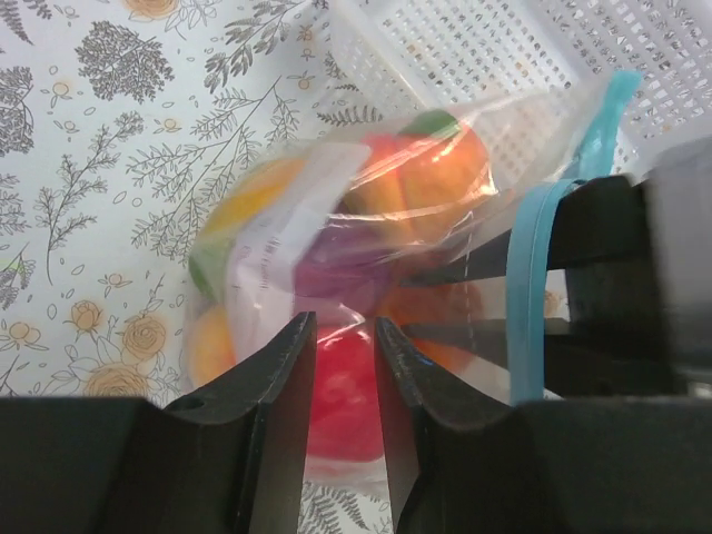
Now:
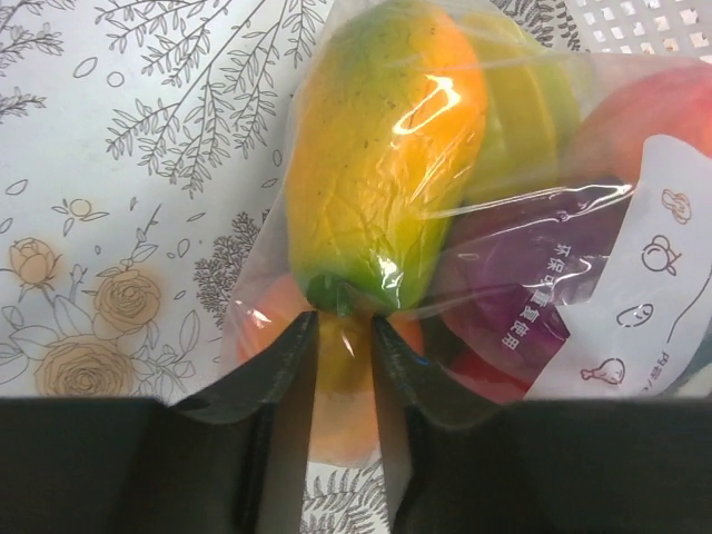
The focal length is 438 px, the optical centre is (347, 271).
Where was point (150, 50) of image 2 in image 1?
[157, 184]
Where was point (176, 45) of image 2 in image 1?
[172, 179]
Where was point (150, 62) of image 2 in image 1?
[157, 190]
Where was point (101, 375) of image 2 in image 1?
[126, 391]
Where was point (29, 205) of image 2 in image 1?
[84, 280]
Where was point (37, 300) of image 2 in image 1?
[86, 340]
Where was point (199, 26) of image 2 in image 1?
[185, 167]
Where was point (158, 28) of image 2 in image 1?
[161, 171]
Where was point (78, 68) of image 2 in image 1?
[115, 198]
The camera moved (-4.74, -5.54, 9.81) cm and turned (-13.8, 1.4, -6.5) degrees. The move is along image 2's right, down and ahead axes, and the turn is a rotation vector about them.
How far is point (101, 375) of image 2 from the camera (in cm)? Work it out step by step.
In image 1: (126, 391)
Lens distortion: small
With the camera's turn undone = (126, 391) rotated by (13.8, -1.4, 6.5) degrees = (113, 258)
Parallax in y = 258 - 375 = -117 px
Pixels from centre = 258 - 271 = -13 px
Depth = (focal length * move down - pixels from centre * move ahead) / parallax = (438 * (-5.54) - (-13) * 9.81) / (-117) = (-2426.52 - (-127.53)) / (-117) = -2298.99 / (-117) = 19.6 cm
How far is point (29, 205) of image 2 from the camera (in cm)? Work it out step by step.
In image 1: (84, 280)
Lens distortion: small
With the camera's turn undone = (84, 280) rotated by (13.8, -1.4, 6.5) degrees = (67, 140)
Parallax in y = 140 - 205 = -65 px
Pixels from centre = 140 - 271 = -131 px
Depth = (focal length * move down - pixels from centre * move ahead) / parallax = (438 * (-5.54) - (-131) * 9.81) / (-65) = (-2426.52 - (-1285.11)) / (-65) = -1141.41 / (-65) = 17.6 cm
